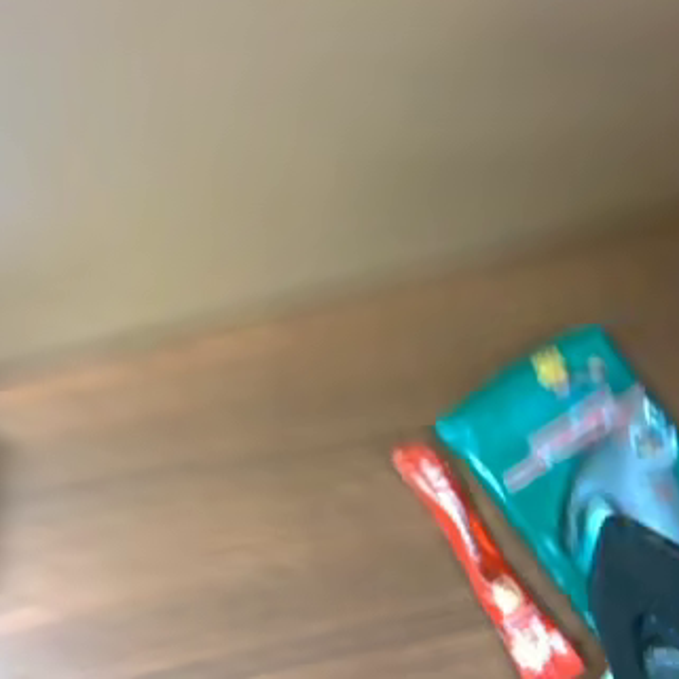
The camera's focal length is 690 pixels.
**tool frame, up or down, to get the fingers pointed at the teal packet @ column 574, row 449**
down

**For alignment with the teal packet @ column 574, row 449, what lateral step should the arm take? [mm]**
right 205

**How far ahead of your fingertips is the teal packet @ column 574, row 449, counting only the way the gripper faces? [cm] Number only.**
29.7

